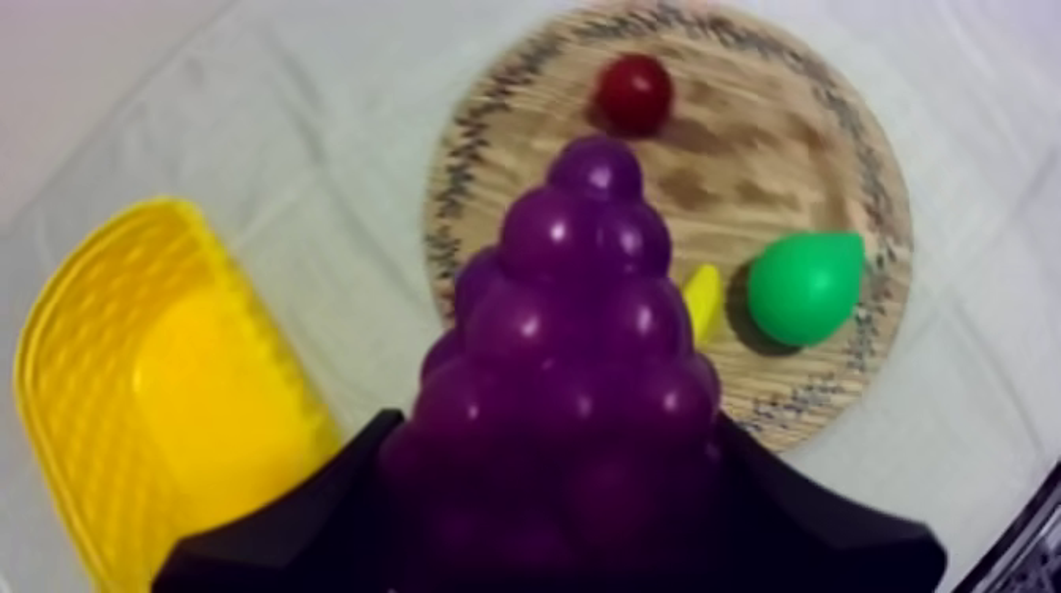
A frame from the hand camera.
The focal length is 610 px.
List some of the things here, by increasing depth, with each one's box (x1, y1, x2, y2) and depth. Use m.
1. green toy fruit: [748, 232, 865, 347], 0.313 m
2. red ball: [595, 54, 674, 136], 0.361 m
3. round wooden board: [425, 3, 913, 451], 0.390 m
4. yellow plastic basket: [14, 199, 339, 593], 0.398 m

